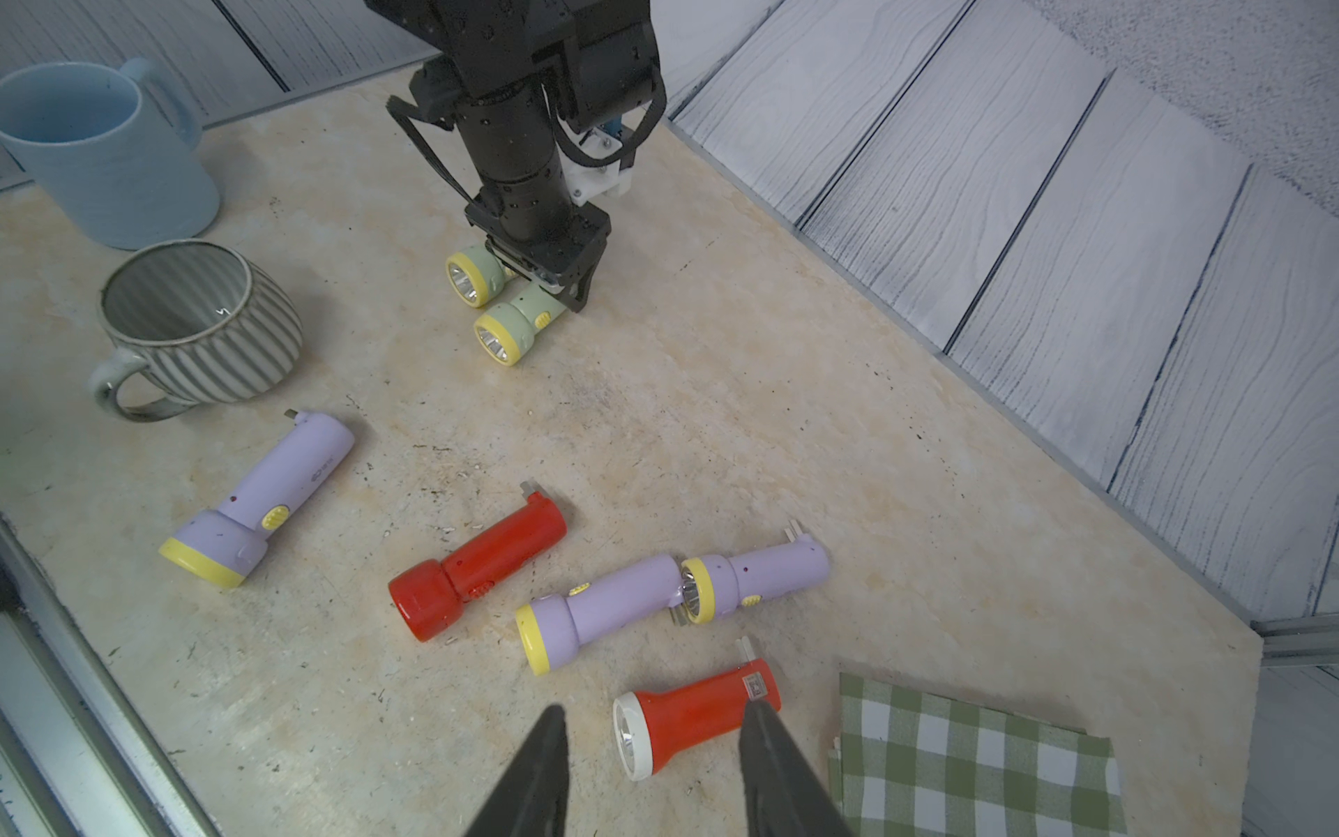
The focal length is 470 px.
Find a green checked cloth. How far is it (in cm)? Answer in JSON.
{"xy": [941, 765], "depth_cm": 34.4}
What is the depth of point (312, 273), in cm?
42.2
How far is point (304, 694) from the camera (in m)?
0.303
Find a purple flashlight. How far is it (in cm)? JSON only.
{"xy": [713, 585], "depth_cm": 34.1}
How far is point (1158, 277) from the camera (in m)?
0.411
